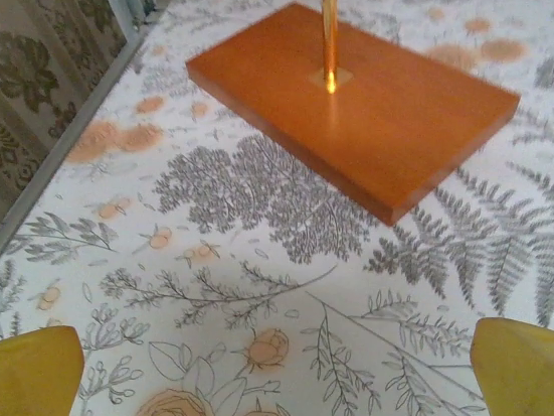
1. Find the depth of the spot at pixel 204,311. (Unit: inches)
Roughly 8.0 in.
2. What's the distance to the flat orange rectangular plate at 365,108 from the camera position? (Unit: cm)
Roughly 25.3 cm.
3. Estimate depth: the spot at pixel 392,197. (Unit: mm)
Roughly 207 mm.
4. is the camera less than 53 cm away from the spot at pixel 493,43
Yes.
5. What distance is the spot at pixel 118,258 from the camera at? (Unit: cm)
Roughly 23.0 cm.
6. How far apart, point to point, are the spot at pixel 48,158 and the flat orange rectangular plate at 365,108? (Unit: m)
Roughly 0.298 m.
